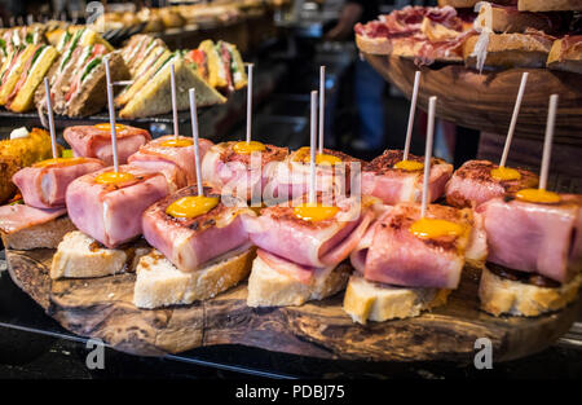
(1) Is the wooden skewer seen at 428,152 at less than 20 centimeters from the camera?
1) Yes
2) No
Solution: 2)
(2) Distance of the white bread slice seen at 190,284 from the lens?
1) 36.8 centimeters
2) 18.1 centimeters
Solution: 1)
(3) Taking depth into account, what's the distance between the wooden skewer seen at 428,152 and the white bread slice seen at 190,284?
1) 14.2 centimeters
2) 9.2 centimeters
Solution: 1)
(4) Depth-wise, the point at 286,295 or the point at 533,88: which comes first?
1) the point at 286,295
2) the point at 533,88
Solution: 1)
(5) how far between the point at 225,212 and the point at 533,88
1) 50.2 centimeters
2) 32.3 centimeters
3) 78.0 centimeters
4) 20.7 centimeters
Solution: 4)
(6) Work out how far the point at 225,212 is from the camera's viewpoint.
1) 76.7 centimeters
2) 38.0 centimeters
Solution: 2)
(7) camera to the point at 35,202 distance pls
1) 42.4 centimeters
2) 88.0 centimeters
Solution: 1)
